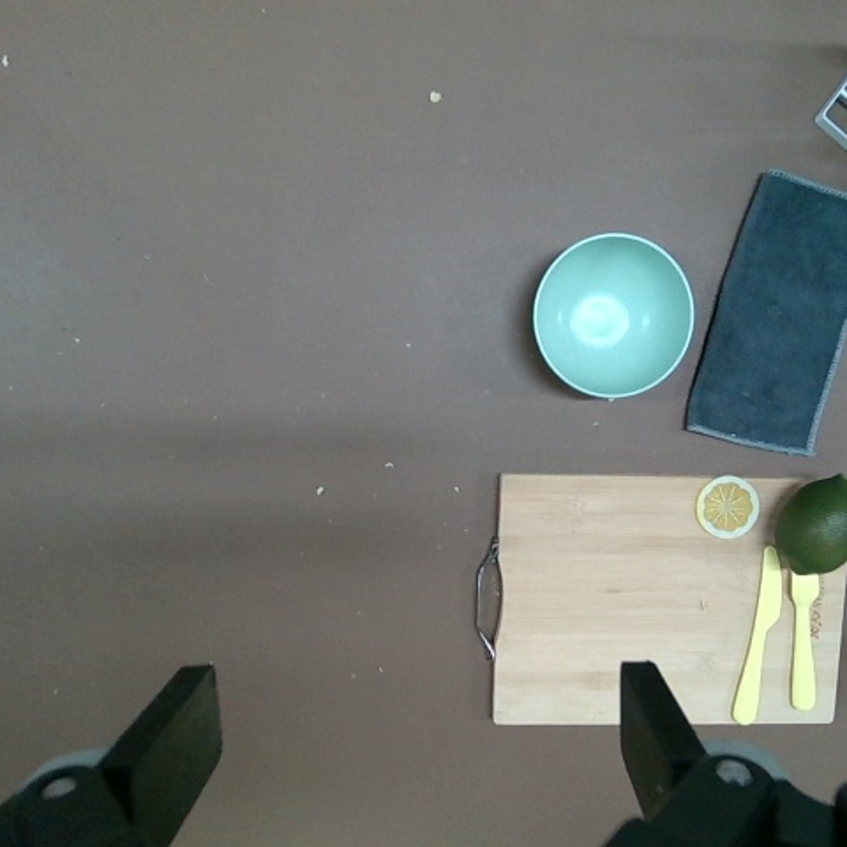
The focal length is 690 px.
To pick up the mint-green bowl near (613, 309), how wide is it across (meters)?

~0.13 m

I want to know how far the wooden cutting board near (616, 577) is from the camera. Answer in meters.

~0.62 m

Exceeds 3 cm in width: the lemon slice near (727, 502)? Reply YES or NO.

YES

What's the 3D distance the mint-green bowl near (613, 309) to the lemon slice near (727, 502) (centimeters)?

~20 cm

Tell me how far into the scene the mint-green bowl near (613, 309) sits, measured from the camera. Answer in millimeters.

~599 mm

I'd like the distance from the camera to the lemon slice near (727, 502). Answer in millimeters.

~619 mm

